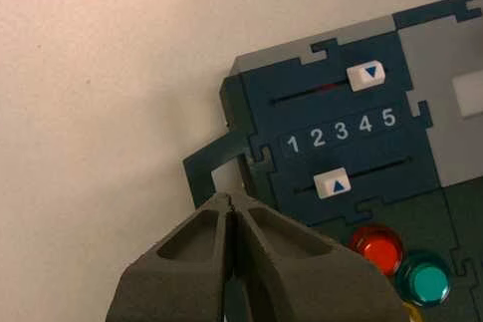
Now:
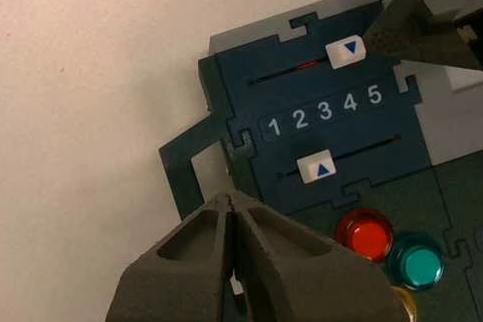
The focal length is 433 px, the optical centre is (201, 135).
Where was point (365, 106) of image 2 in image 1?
[380, 128]
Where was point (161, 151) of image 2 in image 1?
[185, 163]
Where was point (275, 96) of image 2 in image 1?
[295, 115]
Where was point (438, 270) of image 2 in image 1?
[445, 288]
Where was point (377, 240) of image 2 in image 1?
[388, 257]
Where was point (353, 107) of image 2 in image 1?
[368, 128]
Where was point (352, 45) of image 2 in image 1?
[372, 69]
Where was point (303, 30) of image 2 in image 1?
[323, 54]
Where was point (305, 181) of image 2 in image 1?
[321, 197]
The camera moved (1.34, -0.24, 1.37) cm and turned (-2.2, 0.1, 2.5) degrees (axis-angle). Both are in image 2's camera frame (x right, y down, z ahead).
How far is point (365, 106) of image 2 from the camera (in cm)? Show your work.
In image 1: (380, 128)
Lens distortion: small
Without the rotation = (380, 128) rotated by (2.2, -0.1, -2.5) degrees = (379, 104)
Disparity in x = 379 - 365 = 14 px
Pixels from centre = 379 - 201 = 178 px
Depth = (focal length * move right - pixels from centre * move ahead) / disparity = (433 * 1.34 - 178 * 1.37) / 14 = (580.22 - 243.86) / 14 = 336.36 / 14 = 24.0 cm
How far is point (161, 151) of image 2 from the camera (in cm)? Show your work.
In image 1: (185, 163)
Lens distortion: small
Without the rotation = (185, 163) rotated by (2.2, -0.1, -2.5) degrees = (185, 147)
Disparity in x = 185 - 161 = 24 px
Pixels from centre = 185 - 201 = -16 px
Depth = (focal length * move right - pixels from centre * move ahead) / disparity = (433 * 1.34 - (-16) * 1.37) / 24 = (580.22 - (-21.92)) / 24 = 602.14 / 24 = 25.1 cm
